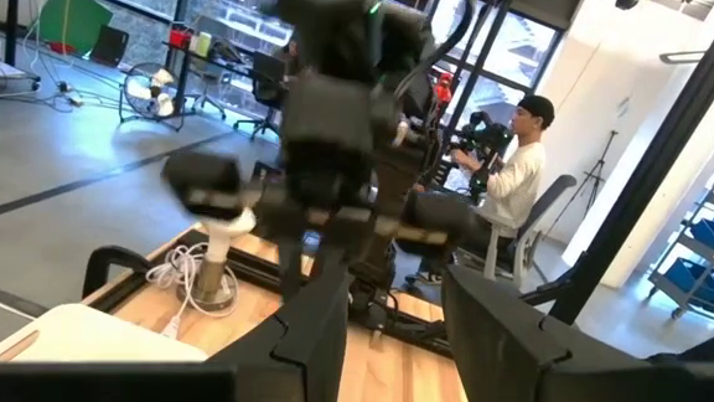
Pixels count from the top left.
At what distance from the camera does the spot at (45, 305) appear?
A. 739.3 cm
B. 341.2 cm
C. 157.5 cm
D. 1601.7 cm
C
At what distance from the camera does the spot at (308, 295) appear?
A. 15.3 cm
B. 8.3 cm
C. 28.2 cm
B
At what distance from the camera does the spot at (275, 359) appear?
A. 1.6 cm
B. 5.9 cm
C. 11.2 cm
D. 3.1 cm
B
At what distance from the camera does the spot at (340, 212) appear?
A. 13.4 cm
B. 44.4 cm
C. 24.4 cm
C
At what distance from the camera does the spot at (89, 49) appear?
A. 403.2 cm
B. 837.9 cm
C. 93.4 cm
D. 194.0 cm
A
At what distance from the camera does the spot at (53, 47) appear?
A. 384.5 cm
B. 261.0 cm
A
